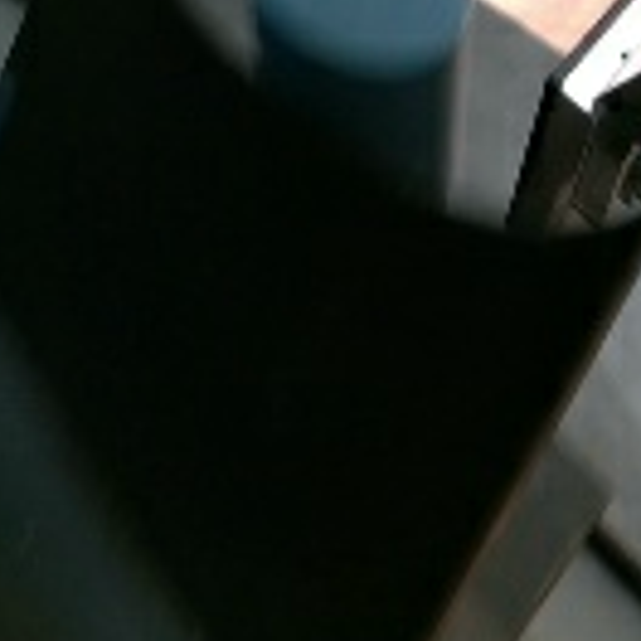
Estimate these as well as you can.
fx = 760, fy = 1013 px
the spot at pixel (556, 424) depth value: 0.098 m
the spot at pixel (167, 570) to the spot at pixel (405, 376) dist: 0.047 m
distance camera to the spot at pixel (609, 633): 0.247 m
Euclidean the spot at pixel (138, 216)–the spot at pixel (148, 488): 0.035 m
range to the spot at pixel (167, 570): 0.123 m
